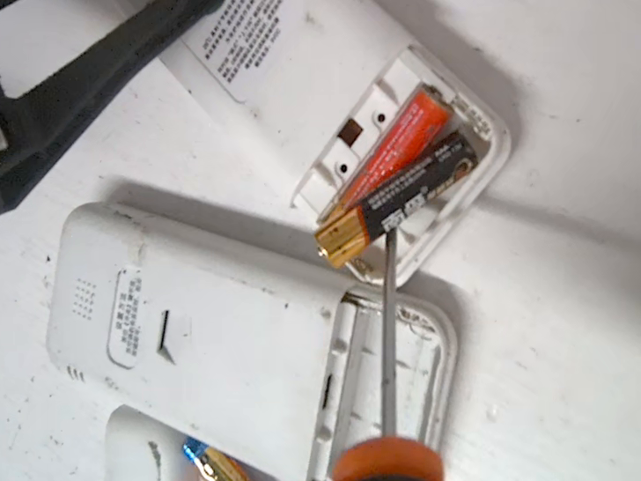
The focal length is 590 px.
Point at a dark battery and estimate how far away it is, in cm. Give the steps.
Pixel: (438, 169)
Edge pixels: (320, 254), (471, 146)
Span in the image = sqrt((471 - 320)^2 + (254 - 146)^2) = 186 px
True span: about 4.6 cm
Depth = focal length * true span / span in the image = 590 * 4.6 / 186 = 14.6 cm
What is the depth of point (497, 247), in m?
0.153
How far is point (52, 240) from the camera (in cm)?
21.4
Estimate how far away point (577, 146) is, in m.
0.145
